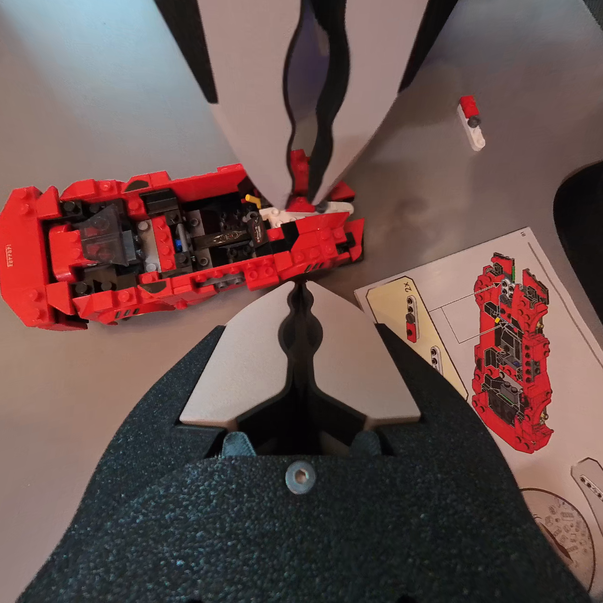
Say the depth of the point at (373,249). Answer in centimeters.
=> 15.6 centimeters
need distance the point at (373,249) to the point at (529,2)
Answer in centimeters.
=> 27.2 centimeters
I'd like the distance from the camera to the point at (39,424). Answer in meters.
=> 0.123 meters
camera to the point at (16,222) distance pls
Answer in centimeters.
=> 11.1 centimeters
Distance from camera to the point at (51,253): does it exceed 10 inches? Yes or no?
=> No
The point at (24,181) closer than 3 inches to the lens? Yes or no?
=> No
